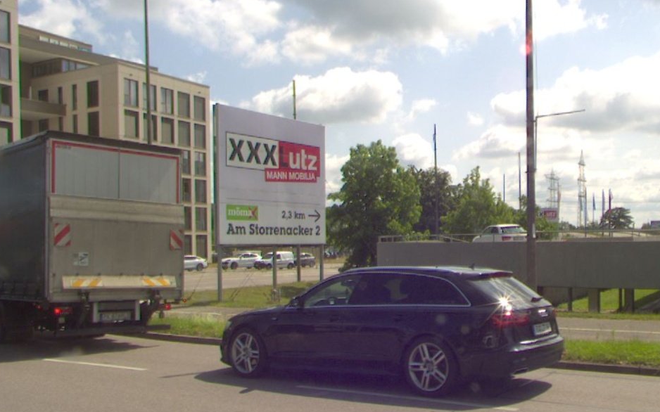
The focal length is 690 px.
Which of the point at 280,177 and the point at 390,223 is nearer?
the point at 280,177

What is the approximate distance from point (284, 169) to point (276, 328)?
50.9ft

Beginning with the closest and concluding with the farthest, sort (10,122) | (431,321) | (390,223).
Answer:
(431,321), (390,223), (10,122)

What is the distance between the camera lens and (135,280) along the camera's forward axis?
1344 cm

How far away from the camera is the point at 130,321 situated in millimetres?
13915

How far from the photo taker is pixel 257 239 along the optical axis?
23.3 m

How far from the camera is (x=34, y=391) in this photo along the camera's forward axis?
8.70m

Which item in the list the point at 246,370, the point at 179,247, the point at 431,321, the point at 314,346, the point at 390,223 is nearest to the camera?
the point at 431,321

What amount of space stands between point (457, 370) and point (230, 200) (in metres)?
15.8

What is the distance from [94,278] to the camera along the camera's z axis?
1296cm

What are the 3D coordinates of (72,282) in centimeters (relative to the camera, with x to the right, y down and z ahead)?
(-434, 129, 1243)

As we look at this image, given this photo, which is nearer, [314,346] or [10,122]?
[314,346]

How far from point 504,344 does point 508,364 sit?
22cm

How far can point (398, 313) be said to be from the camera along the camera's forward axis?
7.95 m

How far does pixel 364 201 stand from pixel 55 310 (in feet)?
80.9

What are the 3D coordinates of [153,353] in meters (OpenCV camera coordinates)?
(-3.01, 2.48, 12.33)

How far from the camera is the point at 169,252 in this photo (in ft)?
45.7

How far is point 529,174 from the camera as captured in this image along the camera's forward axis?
49.5 feet

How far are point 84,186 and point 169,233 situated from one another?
5.76 feet

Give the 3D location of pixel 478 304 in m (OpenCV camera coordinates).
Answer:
(1.66, 1.05, 7.52)

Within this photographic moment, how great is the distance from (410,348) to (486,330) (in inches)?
36.9

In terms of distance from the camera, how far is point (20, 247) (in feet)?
45.0
